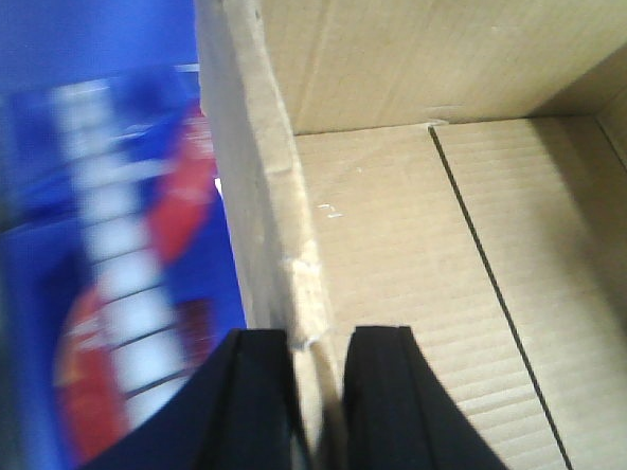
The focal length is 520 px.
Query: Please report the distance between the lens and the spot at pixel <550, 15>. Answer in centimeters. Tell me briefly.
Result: 28.6 centimetres, roughly.
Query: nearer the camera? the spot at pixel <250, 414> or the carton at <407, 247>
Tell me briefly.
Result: Looks like the spot at pixel <250, 414>.
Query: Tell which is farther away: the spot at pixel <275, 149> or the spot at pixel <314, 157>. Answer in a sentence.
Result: That would be the spot at pixel <314, 157>.
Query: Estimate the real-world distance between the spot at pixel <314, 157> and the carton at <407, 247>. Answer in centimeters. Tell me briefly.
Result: About 8.4 centimetres apart.
